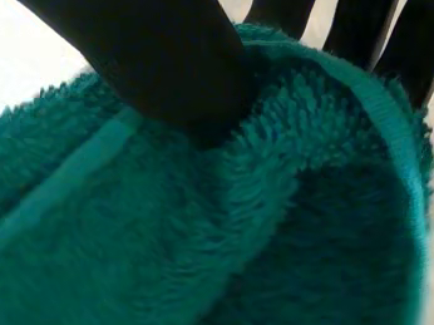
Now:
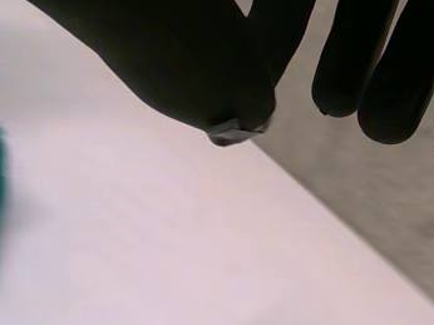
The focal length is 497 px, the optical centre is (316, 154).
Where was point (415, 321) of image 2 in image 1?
out of view
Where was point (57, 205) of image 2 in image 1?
out of view
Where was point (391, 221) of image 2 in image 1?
out of view
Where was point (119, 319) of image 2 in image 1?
out of view
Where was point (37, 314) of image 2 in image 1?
out of view
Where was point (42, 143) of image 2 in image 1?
out of view
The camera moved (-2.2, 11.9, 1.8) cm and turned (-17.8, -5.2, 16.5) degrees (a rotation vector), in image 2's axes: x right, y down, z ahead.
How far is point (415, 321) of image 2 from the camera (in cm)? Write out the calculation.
Same point in image 1: out of view, so can't triangulate
Depth: about 54.8 cm
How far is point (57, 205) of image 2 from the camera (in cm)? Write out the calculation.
Same point in image 1: out of view, so can't triangulate
Depth: about 38.0 cm
